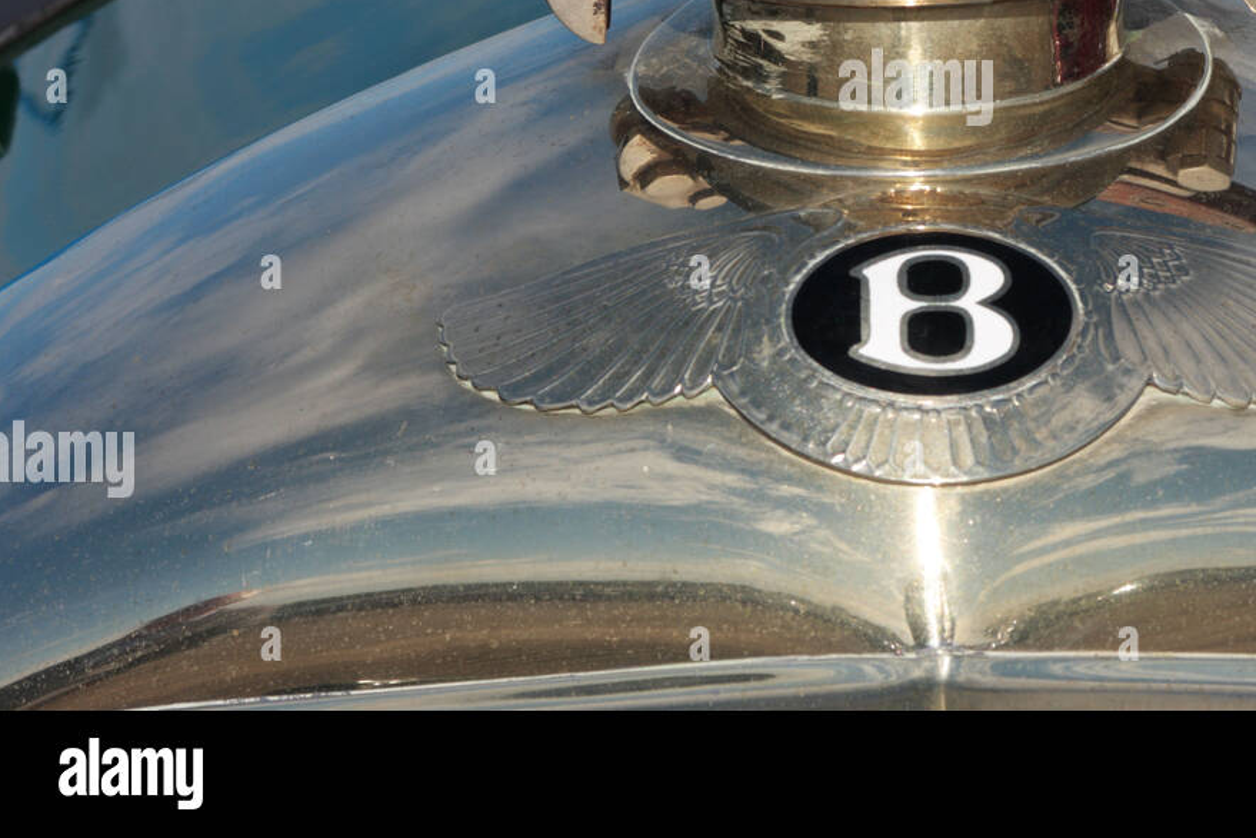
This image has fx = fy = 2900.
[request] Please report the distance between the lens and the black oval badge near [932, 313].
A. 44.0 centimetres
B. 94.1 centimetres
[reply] A.
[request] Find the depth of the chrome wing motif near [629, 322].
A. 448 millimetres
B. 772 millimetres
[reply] A.
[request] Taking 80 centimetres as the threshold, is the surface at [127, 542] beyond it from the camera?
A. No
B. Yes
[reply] A.
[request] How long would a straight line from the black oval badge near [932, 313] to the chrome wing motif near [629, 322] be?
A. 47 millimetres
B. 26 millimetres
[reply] A.
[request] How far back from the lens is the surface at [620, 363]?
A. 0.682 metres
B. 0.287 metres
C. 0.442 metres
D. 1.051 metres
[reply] C.
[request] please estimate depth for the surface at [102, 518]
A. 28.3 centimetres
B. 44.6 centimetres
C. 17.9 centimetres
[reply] B.
